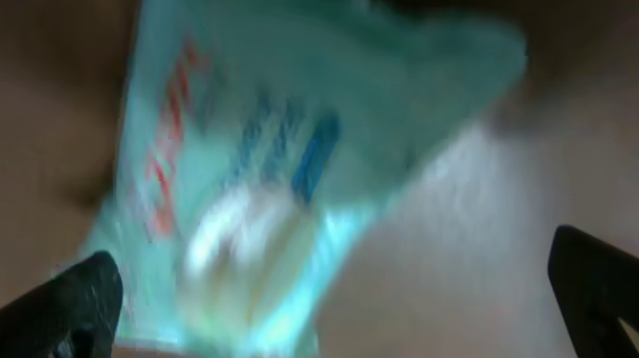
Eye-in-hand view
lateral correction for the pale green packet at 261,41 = Left: 1.4 cm
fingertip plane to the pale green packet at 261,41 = 3.0 cm
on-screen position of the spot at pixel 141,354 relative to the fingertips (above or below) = Below
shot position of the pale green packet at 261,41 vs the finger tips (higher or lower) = Higher
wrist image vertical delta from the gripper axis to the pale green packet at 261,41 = Up: 4.6 cm
